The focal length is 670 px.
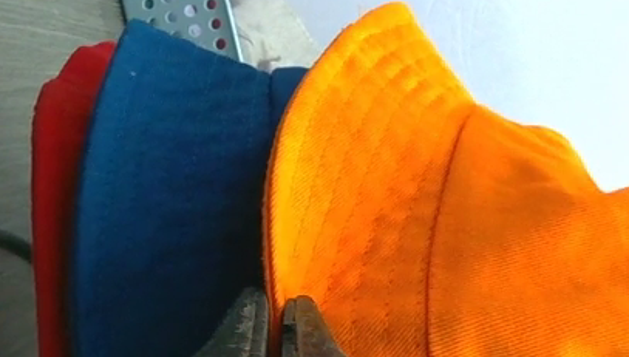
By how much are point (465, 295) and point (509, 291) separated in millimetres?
11

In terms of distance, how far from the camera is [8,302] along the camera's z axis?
28.9 cm

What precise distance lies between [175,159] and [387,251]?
59 millimetres

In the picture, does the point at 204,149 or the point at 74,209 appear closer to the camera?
the point at 74,209

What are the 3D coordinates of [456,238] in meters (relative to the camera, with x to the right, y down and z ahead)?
(0.037, 0.016, 0.176)

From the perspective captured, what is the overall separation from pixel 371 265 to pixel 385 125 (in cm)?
4.2

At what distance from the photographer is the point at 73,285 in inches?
5.67

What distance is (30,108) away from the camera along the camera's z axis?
0.348m

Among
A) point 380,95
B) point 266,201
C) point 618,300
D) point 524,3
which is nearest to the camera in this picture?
point 266,201

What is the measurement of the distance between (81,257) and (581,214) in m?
0.129

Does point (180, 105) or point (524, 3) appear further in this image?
point (524, 3)

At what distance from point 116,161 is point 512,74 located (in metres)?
0.697

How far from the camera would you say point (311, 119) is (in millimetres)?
171

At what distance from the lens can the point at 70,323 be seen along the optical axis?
0.463 ft

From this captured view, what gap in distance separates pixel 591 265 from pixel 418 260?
4.5 centimetres

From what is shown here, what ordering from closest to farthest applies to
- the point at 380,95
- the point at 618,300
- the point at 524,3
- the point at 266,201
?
the point at 266,201, the point at 618,300, the point at 380,95, the point at 524,3

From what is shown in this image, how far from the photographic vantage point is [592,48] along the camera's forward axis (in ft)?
2.547

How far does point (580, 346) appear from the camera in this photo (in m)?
0.165

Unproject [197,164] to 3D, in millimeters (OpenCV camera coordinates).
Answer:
(-30, -3, 168)

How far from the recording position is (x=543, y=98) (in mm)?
789

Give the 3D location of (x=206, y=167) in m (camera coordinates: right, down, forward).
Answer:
(-0.028, -0.003, 0.169)

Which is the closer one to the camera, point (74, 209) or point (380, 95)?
point (74, 209)

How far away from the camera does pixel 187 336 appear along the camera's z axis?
0.148 m
